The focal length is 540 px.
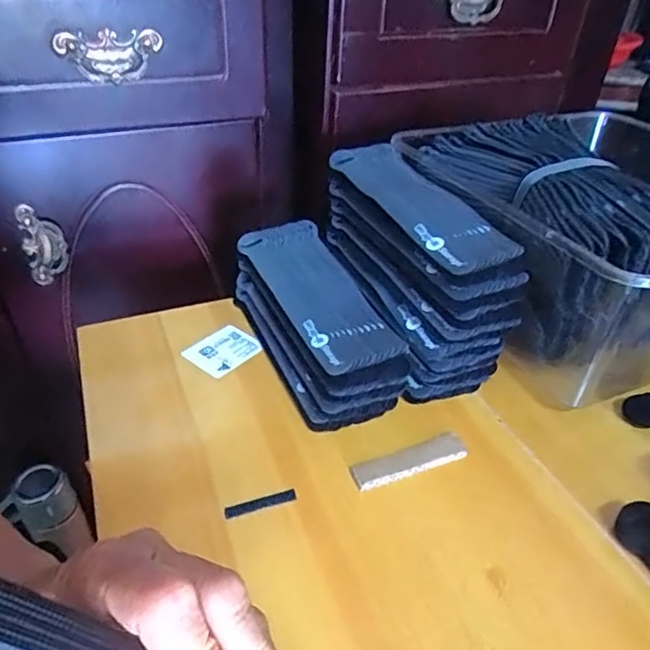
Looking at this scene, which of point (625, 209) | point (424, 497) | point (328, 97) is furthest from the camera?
point (328, 97)

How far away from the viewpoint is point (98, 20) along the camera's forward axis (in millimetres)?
462

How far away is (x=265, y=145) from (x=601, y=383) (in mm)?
407

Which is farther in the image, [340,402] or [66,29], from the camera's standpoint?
[66,29]

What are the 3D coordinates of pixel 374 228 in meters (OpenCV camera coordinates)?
(0.042, -0.083, 0.466)

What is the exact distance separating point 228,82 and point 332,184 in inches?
5.98

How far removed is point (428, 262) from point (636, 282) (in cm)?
13.7

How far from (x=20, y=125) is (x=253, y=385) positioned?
31.7cm

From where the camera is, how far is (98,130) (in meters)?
0.522

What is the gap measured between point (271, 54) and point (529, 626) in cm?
51.6

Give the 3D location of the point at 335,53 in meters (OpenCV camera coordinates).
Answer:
(0.010, -0.272, 0.546)

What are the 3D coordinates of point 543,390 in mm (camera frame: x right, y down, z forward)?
(178, 53, 447)

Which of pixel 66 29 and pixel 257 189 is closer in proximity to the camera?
pixel 66 29

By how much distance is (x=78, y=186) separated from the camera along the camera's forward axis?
0.549 metres

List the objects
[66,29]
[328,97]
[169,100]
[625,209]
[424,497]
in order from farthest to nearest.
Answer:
[328,97]
[169,100]
[66,29]
[625,209]
[424,497]

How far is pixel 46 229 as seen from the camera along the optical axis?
0.552 m

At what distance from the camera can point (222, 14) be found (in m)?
0.505

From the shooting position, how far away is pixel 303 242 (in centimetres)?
50.5

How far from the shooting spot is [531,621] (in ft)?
1.005

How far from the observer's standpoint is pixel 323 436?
40.5 centimetres

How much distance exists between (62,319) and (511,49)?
0.582 m

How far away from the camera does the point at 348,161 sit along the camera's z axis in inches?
19.85

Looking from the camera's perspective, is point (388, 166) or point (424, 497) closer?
point (424, 497)
